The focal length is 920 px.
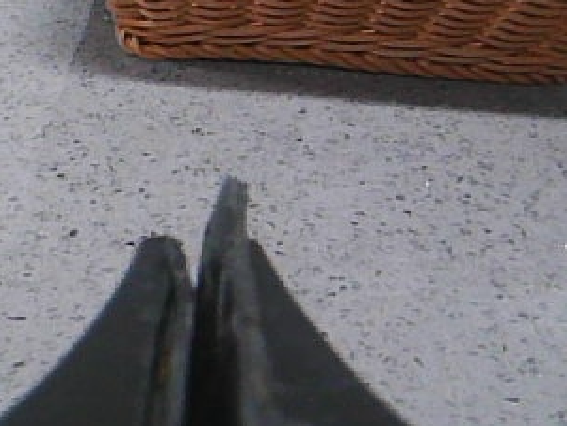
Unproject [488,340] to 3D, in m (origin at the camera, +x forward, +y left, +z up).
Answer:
(0.231, -0.048, -0.030)

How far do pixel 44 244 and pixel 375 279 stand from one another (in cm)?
8.6

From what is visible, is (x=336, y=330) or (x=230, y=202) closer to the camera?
(x=230, y=202)

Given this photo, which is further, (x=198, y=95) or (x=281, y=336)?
(x=198, y=95)

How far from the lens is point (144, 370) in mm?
78

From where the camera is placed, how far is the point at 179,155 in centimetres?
28.2

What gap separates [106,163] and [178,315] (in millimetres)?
180

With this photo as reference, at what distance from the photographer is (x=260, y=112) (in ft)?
1.019

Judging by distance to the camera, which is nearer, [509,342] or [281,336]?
[281,336]

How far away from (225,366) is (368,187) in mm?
195

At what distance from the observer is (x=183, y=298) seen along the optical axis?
0.346ft

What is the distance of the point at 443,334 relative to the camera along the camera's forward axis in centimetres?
23.0

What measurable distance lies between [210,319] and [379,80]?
0.251m

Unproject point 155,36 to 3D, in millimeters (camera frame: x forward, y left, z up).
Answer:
(324, 46, 63)

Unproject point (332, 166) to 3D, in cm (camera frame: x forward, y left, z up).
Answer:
(28.7, -1.5, 1.4)

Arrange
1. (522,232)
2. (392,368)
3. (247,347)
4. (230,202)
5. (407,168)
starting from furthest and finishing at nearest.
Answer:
(407,168), (522,232), (392,368), (230,202), (247,347)

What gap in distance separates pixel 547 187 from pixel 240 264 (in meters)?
0.211

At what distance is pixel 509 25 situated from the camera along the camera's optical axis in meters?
0.318

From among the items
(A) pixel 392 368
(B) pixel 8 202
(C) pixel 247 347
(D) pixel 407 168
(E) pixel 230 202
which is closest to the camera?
(C) pixel 247 347

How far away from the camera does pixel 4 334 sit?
21.0 cm

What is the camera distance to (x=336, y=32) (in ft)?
1.061

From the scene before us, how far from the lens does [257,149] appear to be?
11.40 inches
